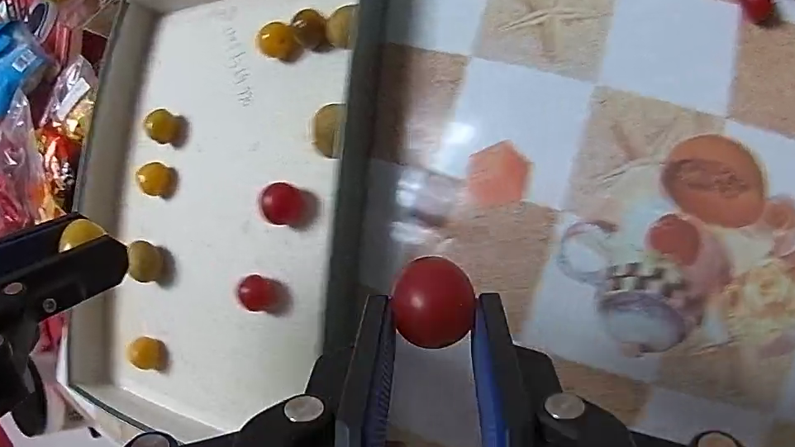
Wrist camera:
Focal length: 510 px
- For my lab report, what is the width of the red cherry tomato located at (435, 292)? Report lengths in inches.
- 0.8 in
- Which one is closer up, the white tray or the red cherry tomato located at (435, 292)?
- the red cherry tomato
